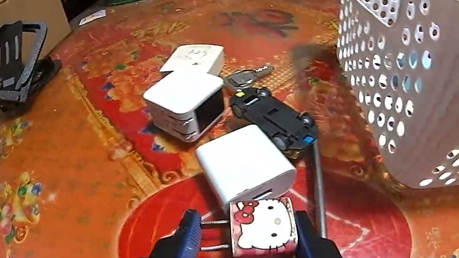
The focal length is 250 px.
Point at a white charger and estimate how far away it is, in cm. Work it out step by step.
Location: (244, 167)
Edges: (211, 185), (279, 151)
Size in pixels = √((279 − 211)² + (185 − 151)²) = 76 px
Real size ≈ 4.3 cm
Depth = focal length × real size ÷ size in pixels = 250 × 4.3 ÷ 76 = 14.1 cm
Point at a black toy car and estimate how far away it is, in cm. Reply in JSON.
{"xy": [292, 131], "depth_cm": 15.9}
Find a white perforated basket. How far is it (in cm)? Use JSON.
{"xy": [453, 124], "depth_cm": 9.0}
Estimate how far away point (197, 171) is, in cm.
17.5
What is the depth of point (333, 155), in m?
0.180
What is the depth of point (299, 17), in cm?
35.7
